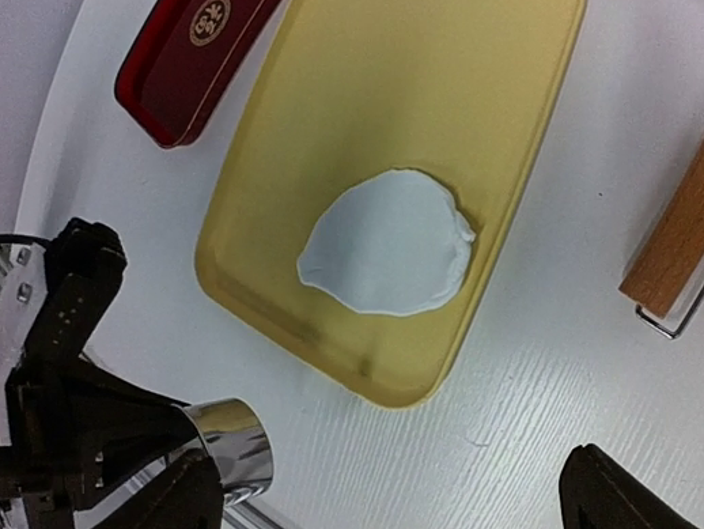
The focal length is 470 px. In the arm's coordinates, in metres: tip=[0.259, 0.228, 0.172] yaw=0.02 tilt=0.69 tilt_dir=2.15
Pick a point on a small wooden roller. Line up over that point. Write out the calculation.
Small wooden roller: pixel (663, 268)
Where the gripper would land: (525, 358)
Gap right in the image ≈ 0.075 m
Gap up in the image ≈ 0.048 m
Image right, in the arm's axes = (cos(yaw), sin(yaw)) = (cos(0.02), sin(0.02)) = (1.000, 0.020)
Image up, in the arm's axes = (-sin(yaw), cos(yaw)) = (-0.020, 1.000)
Move = gap right · image right + gap up · image up = 0.075 · (1.000, 0.020) + 0.048 · (-0.020, 1.000) = (0.074, 0.050) m
Goal = tip + move = (0.259, 0.228) + (0.074, 0.050) = (0.333, 0.278) m
Length of the move = √(0.074² + 0.050²) = 0.089 m
Already lined up (within 0.02 m)? 0.089 ≥ 0.02, so no
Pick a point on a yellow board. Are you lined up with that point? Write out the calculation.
Yellow board: pixel (421, 53)
Where the gripper would land: (525, 358)
Gap right in the image ≈ -0.059 m
Gap up in the image ≈ 0.195 m
Image right, in the arm's axes = (cos(yaw), sin(yaw)) = (cos(0.02), sin(0.02)) = (1.000, 0.020)
Image up, in the arm's axes = (-sin(yaw), cos(yaw)) = (-0.020, 1.000)
Move = gap right · image right + gap up · image up = -0.059 · (1.000, 0.020) + 0.195 · (-0.020, 1.000) = (-0.063, 0.194) m
Goal = tip + move = (0.259, 0.228) + (-0.063, 0.194) = (0.196, 0.422) m
Length of the move = √((-0.063)² + 0.194²) = 0.204 m
Lined up (within 0.02 m)? 0.204 ≥ 0.02, so no
